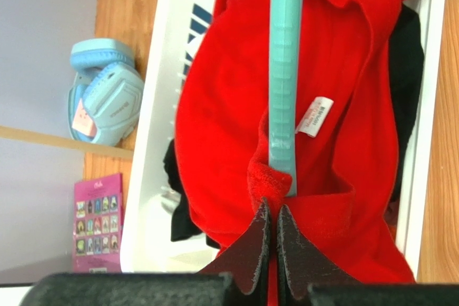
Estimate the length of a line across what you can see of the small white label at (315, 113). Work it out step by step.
True span ≈ 2.6 cm
Edges: (305, 133), (324, 97)
Span in pixels = √((324 − 305)² + (133 − 97)²) = 41 px
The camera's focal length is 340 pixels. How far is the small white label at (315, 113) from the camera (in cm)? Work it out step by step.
Distance = focal length × true span / span in pixels = 340 × 2.6 / 41 = 21.6 cm
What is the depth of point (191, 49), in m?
0.421
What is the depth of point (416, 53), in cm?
21.5
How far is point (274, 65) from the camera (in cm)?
12.9
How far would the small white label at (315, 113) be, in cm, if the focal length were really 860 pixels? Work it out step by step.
Distance = focal length × true span / span in pixels = 860 × 2.6 / 41 = 54.5 cm
